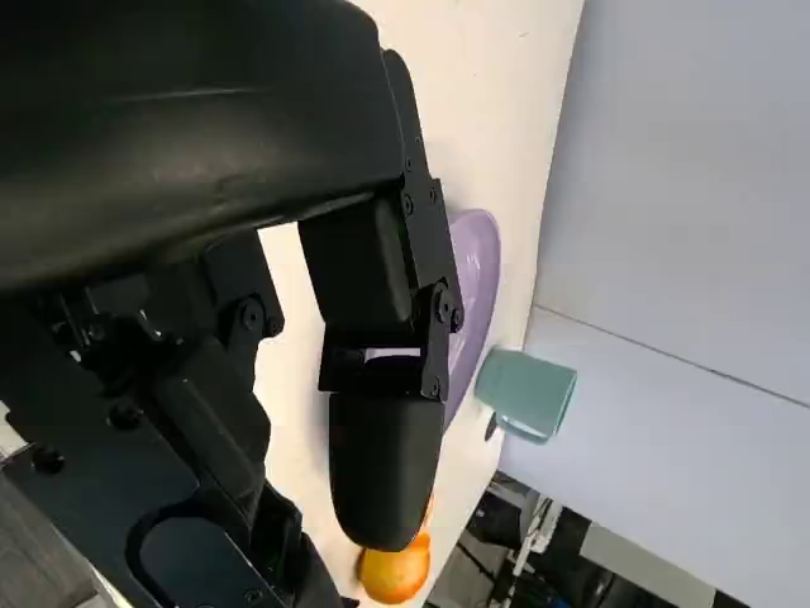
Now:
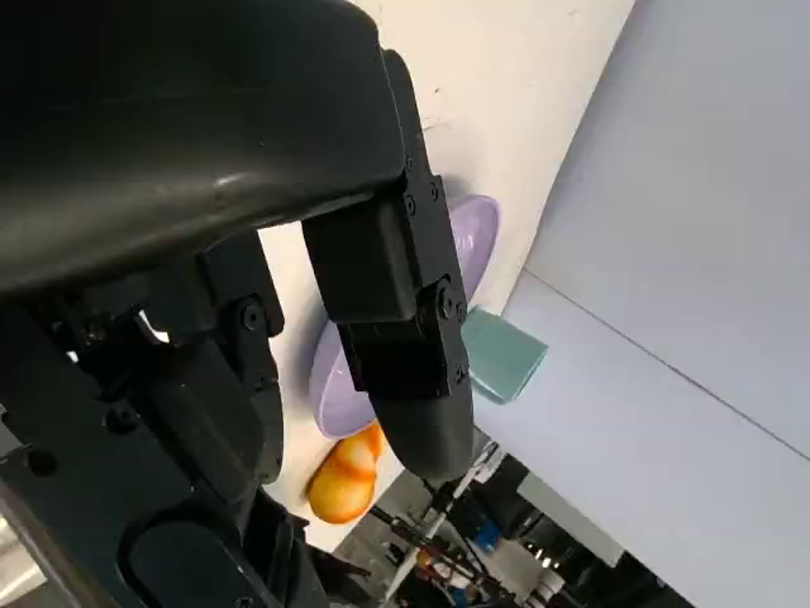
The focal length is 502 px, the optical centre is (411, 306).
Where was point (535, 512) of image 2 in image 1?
[606, 574]
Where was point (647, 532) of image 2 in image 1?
[736, 561]
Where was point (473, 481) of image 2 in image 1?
[531, 554]
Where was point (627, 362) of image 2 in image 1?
[662, 374]
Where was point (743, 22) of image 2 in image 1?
[685, 17]
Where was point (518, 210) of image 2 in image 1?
[515, 238]
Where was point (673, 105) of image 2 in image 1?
[641, 107]
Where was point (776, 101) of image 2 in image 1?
[738, 80]
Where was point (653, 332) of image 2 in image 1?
[681, 335]
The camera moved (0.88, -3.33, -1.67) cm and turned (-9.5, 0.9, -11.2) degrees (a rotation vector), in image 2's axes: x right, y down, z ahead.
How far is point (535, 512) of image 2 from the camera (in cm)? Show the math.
Match in image 1: (606, 574)
Lens distortion: small
With the camera's turn undone = (606, 574) rotated by (9.5, -0.9, 11.2) degrees = (539, 503)
Disparity in y = 503 − 512 = -9 px, too small to triangulate
Depth by eye ≈ 209.5 cm
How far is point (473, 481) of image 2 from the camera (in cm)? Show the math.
Match in image 1: (531, 554)
Lens distortion: small
With the camera's turn undone = (531, 554) rotated by (9.5, -0.9, 11.2) degrees = (476, 473)
Disparity in y = 473 − 481 = -8 px, too small to triangulate
Depth by eye ≈ 224.7 cm
